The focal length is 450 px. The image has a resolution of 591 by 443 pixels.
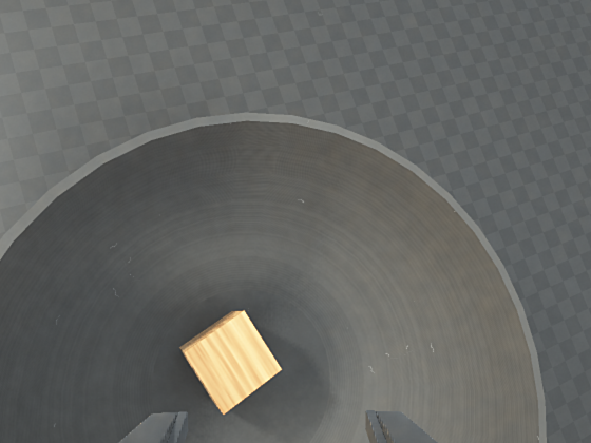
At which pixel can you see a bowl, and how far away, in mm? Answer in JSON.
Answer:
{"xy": [266, 246], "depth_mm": 200}

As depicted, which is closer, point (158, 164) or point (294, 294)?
point (158, 164)

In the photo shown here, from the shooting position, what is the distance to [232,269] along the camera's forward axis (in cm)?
19.9

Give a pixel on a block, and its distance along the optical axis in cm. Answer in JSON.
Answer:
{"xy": [230, 360], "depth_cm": 16.8}

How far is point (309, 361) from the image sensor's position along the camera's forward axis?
204mm

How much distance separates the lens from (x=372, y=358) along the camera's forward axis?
0.206 meters

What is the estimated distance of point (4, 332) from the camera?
13.3 centimetres

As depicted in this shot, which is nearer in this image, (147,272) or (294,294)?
(147,272)

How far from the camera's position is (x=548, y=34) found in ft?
0.979

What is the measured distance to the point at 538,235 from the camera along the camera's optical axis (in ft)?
0.864

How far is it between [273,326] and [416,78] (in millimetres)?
160

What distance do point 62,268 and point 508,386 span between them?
6.49 inches

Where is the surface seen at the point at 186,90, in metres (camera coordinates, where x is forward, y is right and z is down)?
(0.215, -0.052, -0.063)

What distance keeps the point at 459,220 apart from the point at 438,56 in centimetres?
13.8

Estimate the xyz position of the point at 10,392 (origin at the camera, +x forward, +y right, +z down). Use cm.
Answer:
(13.8, -8.8, 5.3)

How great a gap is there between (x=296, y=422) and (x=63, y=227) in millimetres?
126

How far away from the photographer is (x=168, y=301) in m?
0.188

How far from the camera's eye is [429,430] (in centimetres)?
19.0
